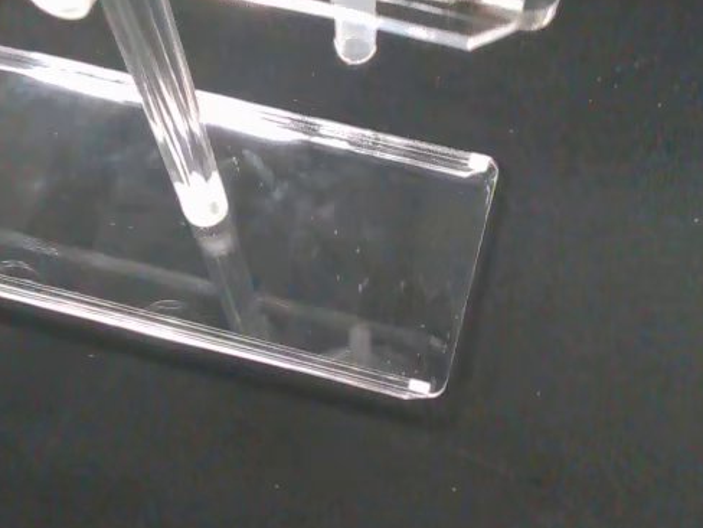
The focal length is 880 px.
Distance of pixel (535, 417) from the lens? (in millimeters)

About 292 mm.

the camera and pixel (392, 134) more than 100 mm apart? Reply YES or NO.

YES.

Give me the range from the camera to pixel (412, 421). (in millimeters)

About 292 mm.

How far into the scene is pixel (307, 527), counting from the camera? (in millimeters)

About 278 mm.

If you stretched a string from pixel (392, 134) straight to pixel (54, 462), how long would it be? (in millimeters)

About 170 mm.

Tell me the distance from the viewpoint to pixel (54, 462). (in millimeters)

About 288 mm.

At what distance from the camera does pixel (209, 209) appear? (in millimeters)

About 312 mm.

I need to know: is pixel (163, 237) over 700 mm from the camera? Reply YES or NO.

NO.

